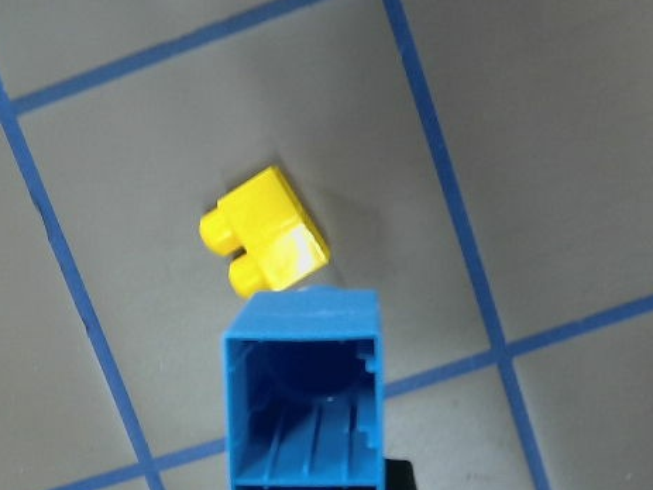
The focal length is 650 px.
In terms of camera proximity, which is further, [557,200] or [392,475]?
[557,200]

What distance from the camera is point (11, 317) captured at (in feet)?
1.413

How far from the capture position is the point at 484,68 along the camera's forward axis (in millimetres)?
398

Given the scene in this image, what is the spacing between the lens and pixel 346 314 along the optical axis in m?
0.164

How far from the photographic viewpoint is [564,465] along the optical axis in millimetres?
426

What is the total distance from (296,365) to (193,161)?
24.5cm

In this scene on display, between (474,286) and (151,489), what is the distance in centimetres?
25.5

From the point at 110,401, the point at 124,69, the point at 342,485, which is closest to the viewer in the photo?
the point at 342,485

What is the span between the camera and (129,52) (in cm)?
40.6

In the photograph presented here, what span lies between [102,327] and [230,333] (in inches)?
12.19

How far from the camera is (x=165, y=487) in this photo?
43.9cm

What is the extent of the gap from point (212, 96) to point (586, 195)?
0.239 metres

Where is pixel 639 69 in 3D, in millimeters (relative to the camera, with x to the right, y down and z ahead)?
(188, -106, 395)

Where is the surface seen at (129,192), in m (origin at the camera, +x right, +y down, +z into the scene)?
(-0.125, -0.033, 0.417)

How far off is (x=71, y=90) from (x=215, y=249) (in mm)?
135

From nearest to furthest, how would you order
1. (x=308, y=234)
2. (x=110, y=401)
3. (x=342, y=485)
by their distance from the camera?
1. (x=342, y=485)
2. (x=308, y=234)
3. (x=110, y=401)

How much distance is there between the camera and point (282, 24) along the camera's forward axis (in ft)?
1.315

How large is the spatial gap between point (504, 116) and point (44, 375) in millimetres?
341

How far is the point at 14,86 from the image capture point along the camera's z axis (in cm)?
40.9

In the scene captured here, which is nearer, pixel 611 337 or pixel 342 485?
pixel 342 485

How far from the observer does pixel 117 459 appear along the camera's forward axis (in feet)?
1.442

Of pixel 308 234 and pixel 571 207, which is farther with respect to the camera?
pixel 571 207

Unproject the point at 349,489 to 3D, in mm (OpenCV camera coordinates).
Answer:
(5, 53, 141)
